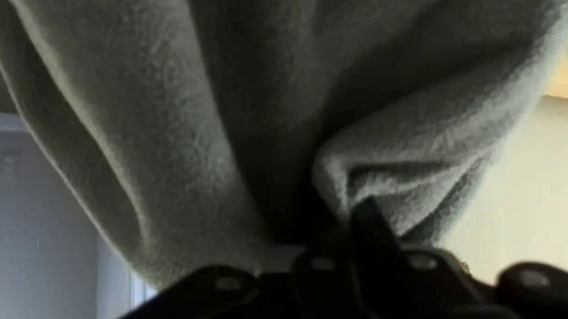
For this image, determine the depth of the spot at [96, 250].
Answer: ~2.91 m.
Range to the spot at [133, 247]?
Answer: ~0.17 m.
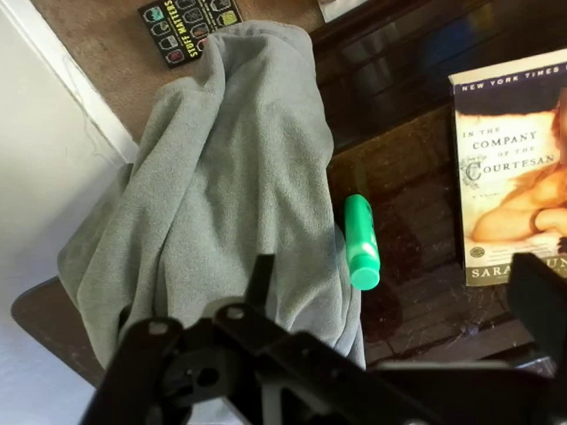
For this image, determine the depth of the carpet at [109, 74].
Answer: ~1.02 m.
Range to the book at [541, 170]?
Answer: ~0.34 m.
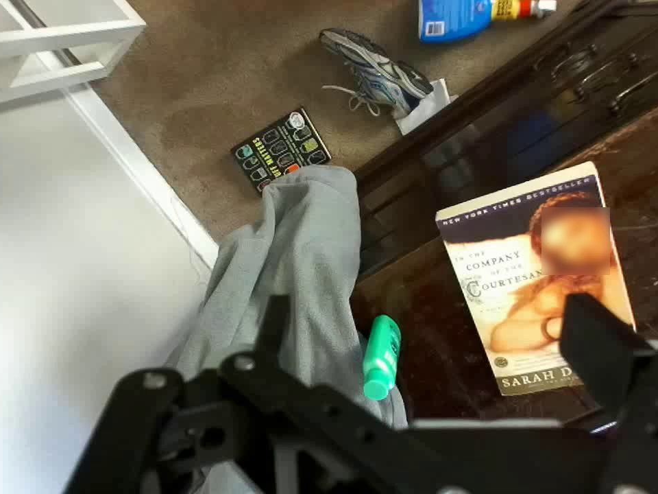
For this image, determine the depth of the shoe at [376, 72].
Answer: ~1.03 m.
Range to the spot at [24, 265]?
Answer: ~0.87 m.
